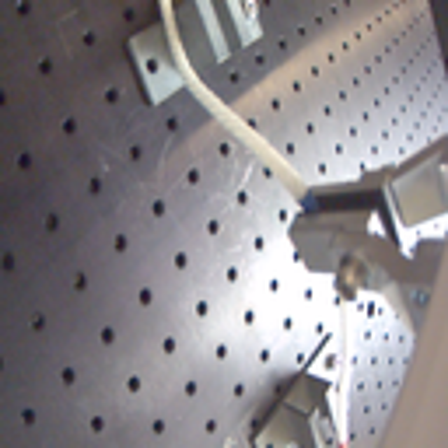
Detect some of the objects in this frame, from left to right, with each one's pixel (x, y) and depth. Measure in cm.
gray metal bracket: [211, 29]; 16.9 cm
gray metal bracket: [299, 418]; 22.2 cm

